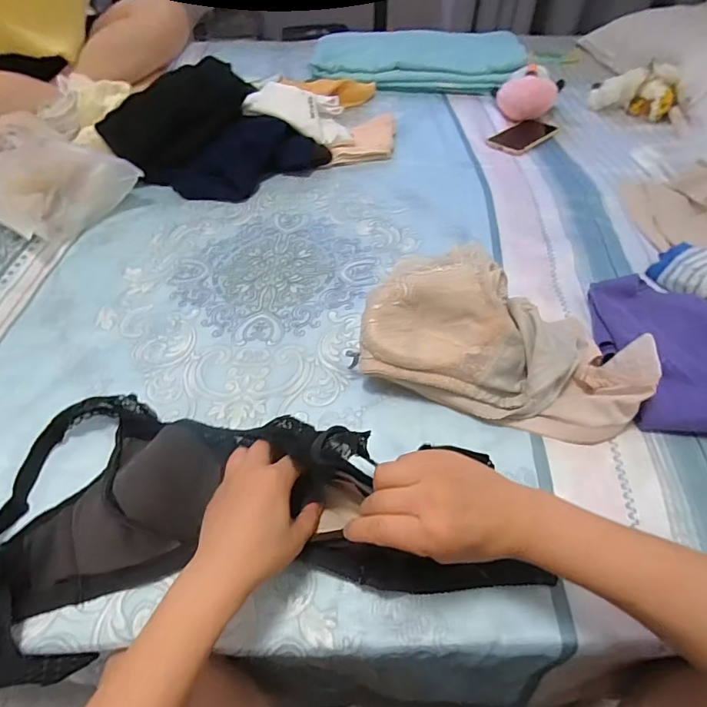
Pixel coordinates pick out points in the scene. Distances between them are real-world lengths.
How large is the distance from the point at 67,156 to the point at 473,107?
0.788 meters

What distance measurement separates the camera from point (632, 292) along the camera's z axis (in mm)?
538

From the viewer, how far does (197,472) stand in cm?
41.4

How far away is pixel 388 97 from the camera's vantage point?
3.261 ft

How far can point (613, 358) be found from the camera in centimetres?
49.8

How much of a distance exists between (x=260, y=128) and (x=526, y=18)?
1025 mm

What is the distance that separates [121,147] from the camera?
2.518 ft

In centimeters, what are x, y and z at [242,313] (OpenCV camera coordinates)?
(-14.3, -5.2, 57.2)

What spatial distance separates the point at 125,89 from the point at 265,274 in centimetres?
53.3

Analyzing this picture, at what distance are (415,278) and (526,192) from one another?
0.392 metres

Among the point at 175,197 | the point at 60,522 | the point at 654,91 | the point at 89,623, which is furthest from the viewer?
the point at 654,91

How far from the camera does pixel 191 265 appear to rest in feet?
2.084

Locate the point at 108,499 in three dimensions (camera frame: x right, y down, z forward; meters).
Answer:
(-0.213, 0.127, 0.387)

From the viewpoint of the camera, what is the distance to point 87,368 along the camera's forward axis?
516 millimetres

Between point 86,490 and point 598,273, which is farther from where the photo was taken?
point 598,273

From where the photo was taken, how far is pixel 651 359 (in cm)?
44.6

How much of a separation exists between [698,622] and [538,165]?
2.407 ft

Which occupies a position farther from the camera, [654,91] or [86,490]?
[654,91]

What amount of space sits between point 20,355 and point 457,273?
51.7cm

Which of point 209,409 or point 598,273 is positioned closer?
point 209,409

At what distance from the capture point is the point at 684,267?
578 millimetres

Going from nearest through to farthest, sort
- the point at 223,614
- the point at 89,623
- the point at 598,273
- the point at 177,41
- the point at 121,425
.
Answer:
1. the point at 223,614
2. the point at 89,623
3. the point at 121,425
4. the point at 598,273
5. the point at 177,41

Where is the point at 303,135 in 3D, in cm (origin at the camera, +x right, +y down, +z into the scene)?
(-8.6, -38.0, 77.6)
